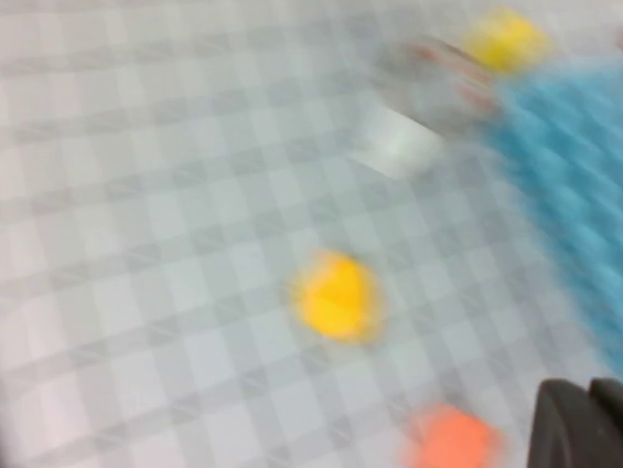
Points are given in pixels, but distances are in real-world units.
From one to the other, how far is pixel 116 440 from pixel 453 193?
28.5 cm

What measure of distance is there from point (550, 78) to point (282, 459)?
13.14 inches

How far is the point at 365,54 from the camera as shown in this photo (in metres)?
0.513

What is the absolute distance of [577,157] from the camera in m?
0.483

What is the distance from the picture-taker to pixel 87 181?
40.8 centimetres

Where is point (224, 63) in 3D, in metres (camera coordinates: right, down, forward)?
(-0.061, -0.120, 0.471)

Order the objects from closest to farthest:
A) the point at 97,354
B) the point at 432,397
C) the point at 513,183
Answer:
the point at 97,354 < the point at 432,397 < the point at 513,183

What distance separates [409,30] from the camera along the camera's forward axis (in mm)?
537

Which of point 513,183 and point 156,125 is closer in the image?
point 156,125

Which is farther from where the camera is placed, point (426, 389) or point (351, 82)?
point (351, 82)

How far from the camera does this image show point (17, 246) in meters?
0.381

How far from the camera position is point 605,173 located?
1.582 feet

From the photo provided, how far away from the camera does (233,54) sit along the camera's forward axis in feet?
1.562

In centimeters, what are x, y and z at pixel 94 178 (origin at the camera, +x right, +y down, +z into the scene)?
(-13.3, -3.4, 41.0)

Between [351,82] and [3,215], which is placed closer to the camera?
[3,215]

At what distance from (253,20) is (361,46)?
0.279 feet

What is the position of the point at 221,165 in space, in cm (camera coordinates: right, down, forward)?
(-6.0, -4.6, 44.0)

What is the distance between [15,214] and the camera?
1.272 ft

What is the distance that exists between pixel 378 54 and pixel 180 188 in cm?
19.7

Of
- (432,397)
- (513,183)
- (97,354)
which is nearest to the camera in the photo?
(97,354)

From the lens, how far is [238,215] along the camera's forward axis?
0.430 meters

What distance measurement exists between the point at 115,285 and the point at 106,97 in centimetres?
12.7

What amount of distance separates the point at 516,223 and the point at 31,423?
1.149 ft
